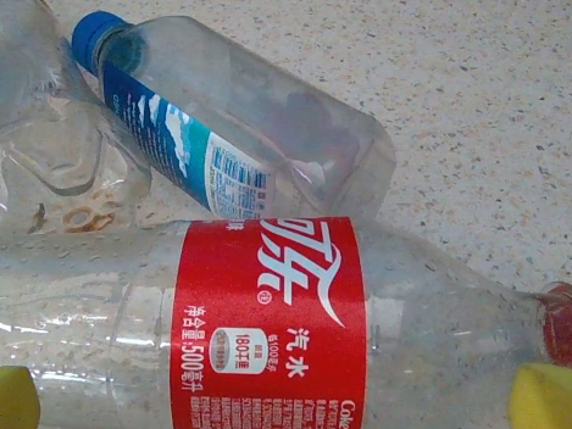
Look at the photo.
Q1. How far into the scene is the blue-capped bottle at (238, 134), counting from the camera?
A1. Approximately 16.0 centimeters.

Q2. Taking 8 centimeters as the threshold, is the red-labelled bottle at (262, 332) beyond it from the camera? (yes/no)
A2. Yes.

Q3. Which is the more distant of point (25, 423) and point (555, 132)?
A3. Point (555, 132).

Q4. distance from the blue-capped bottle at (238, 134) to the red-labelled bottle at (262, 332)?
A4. Approximately 7.5 centimeters.

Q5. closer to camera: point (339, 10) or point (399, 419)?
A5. Point (399, 419).

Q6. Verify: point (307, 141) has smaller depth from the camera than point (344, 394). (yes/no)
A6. No.

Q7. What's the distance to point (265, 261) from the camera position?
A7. Approximately 11.8 centimeters.

